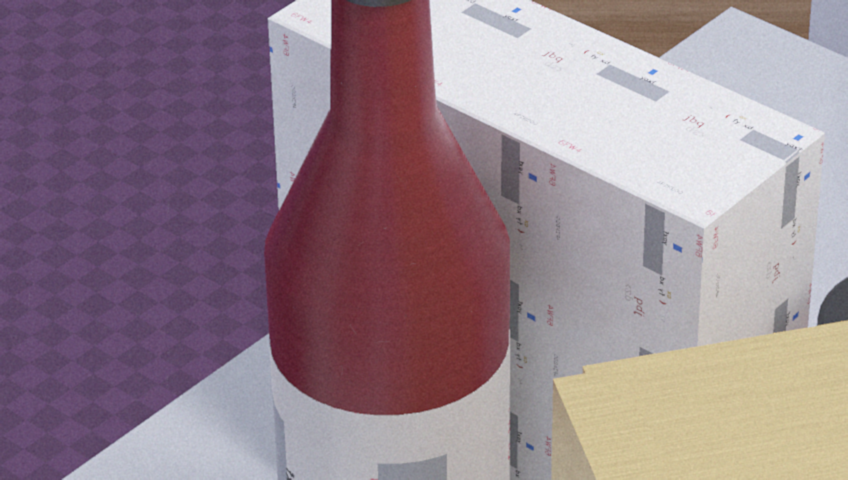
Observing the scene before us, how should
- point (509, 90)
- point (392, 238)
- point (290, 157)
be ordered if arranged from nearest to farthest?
point (392, 238) → point (509, 90) → point (290, 157)

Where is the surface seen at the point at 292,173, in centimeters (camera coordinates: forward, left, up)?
(99.5, 4.5, 2.3)

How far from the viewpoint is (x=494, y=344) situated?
0.90m

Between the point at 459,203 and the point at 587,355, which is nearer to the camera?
the point at 459,203

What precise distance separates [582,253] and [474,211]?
0.160ft

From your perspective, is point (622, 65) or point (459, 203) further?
point (622, 65)

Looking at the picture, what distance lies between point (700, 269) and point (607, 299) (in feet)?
0.15

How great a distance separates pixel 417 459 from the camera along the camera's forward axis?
90.6 centimetres

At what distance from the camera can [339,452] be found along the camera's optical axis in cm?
90.8

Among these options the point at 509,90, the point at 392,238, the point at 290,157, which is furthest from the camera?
the point at 290,157

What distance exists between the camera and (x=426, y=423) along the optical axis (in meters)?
0.90

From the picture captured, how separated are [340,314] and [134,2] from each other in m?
2.21

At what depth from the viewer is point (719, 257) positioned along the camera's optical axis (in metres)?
0.89

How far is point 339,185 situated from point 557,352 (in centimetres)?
11.7

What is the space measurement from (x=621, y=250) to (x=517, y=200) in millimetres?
41

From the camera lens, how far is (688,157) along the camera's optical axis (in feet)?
2.94

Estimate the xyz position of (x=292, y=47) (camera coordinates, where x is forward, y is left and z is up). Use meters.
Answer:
(0.961, 0.043, 0.063)

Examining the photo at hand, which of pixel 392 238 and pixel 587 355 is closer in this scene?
pixel 392 238

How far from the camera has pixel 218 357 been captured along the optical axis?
8.511 ft

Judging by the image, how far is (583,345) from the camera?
93.5 cm

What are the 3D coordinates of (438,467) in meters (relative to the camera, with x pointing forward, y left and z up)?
(0.911, -0.005, -0.071)

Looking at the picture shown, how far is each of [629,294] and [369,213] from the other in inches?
3.71

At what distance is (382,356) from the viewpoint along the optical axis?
88.0cm
